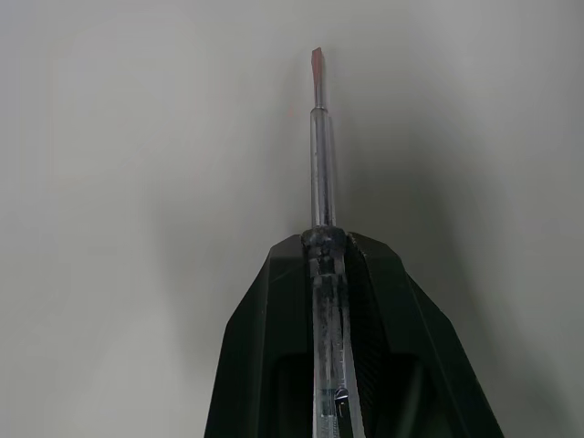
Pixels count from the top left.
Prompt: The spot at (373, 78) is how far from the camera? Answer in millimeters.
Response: 115 mm

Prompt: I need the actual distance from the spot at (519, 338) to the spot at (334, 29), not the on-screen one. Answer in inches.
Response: 4.4 in

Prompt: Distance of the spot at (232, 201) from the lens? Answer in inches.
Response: 4.1 in

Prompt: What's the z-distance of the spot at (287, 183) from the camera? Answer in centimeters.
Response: 10.6 cm

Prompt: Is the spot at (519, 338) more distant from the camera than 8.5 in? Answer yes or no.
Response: no

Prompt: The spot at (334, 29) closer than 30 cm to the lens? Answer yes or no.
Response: yes

